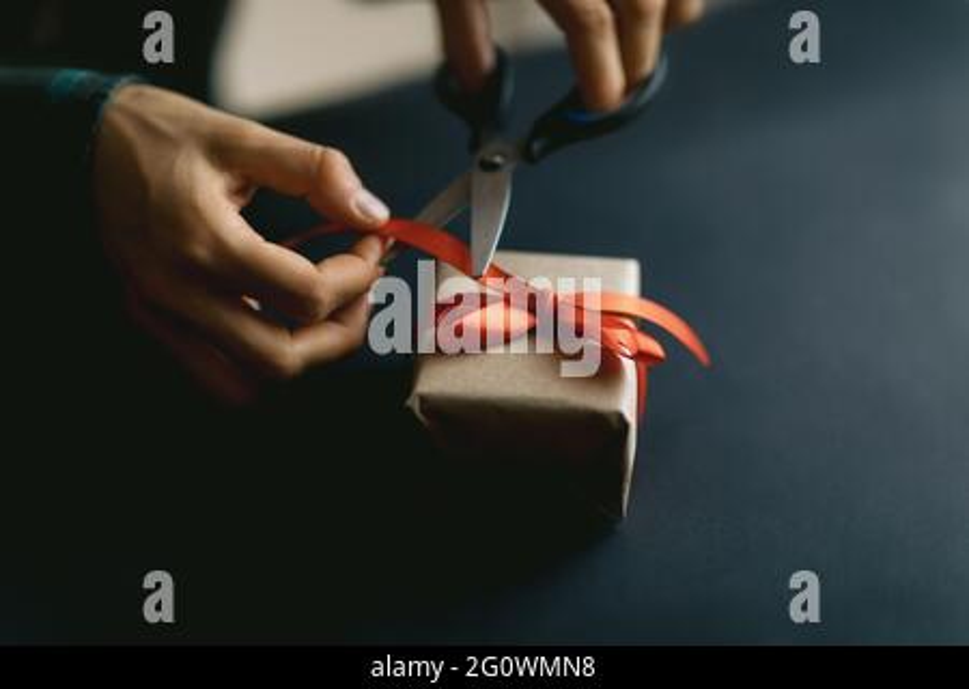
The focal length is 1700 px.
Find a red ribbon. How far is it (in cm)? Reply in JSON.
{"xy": [532, 300], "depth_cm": 56.7}
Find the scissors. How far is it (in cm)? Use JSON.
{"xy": [509, 153], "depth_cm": 61.2}
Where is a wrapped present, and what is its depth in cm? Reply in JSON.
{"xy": [532, 373], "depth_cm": 55.7}
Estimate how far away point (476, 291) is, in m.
0.575
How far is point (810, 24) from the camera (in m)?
0.755
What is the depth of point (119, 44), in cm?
73.0
